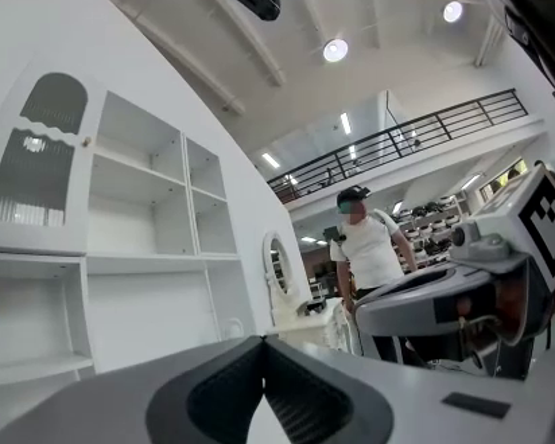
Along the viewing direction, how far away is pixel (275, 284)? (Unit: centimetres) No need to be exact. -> around 181 cm
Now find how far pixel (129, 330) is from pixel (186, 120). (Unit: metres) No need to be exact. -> around 1.62 m
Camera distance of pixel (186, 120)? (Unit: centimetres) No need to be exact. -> around 156 cm
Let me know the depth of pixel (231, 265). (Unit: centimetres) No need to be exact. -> around 106 cm
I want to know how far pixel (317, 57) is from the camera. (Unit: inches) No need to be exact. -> around 167 in
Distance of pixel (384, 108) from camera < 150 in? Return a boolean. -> false
